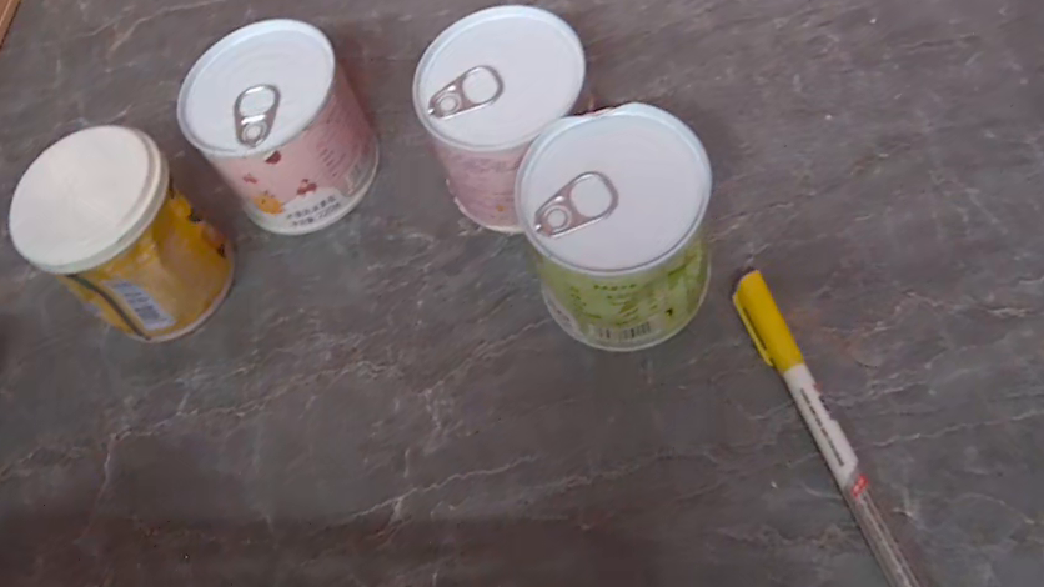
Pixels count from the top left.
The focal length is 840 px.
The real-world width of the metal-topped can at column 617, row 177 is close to 6.7 cm.
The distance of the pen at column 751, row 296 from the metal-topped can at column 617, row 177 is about 7.5 cm.
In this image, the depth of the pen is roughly 34.8 cm.
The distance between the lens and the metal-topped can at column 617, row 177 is 32.6 cm.
